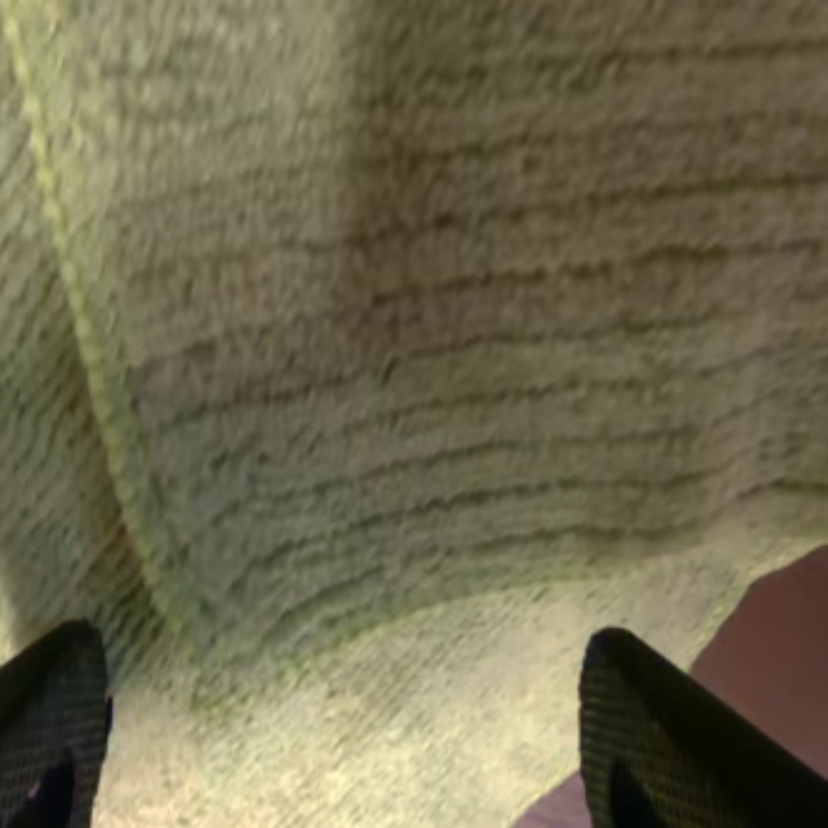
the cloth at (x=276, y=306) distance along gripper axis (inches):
0.3
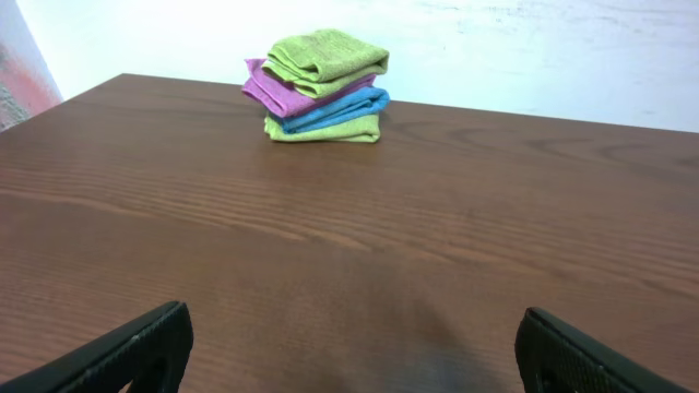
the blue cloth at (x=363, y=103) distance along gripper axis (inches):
16.4
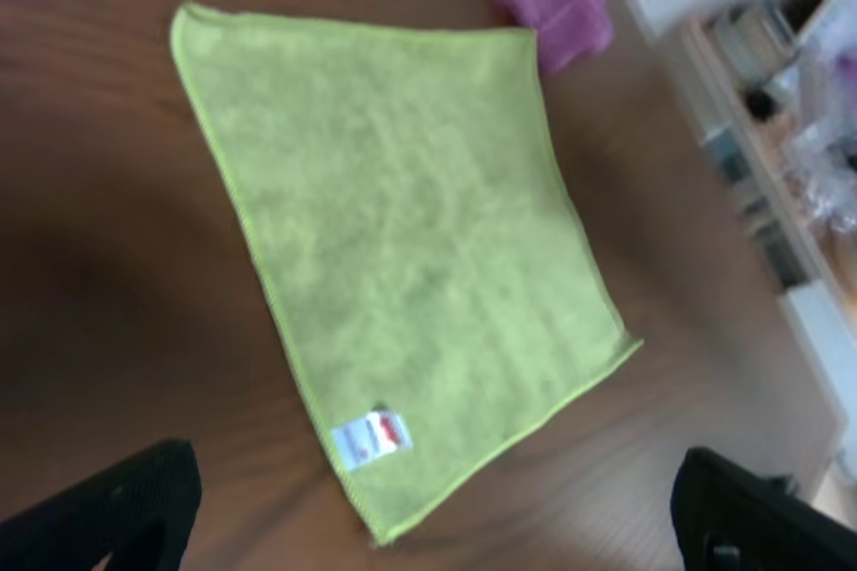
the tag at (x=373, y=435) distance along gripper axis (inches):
5.2
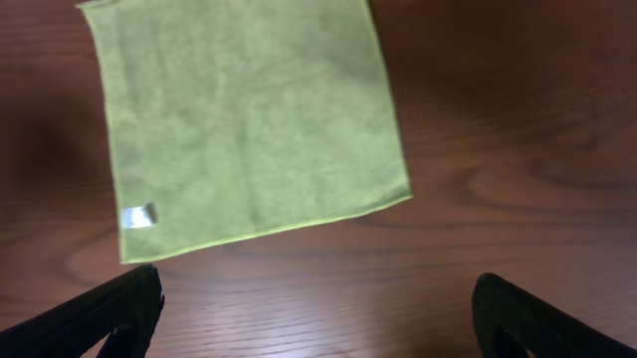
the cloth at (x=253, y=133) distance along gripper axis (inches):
9.9
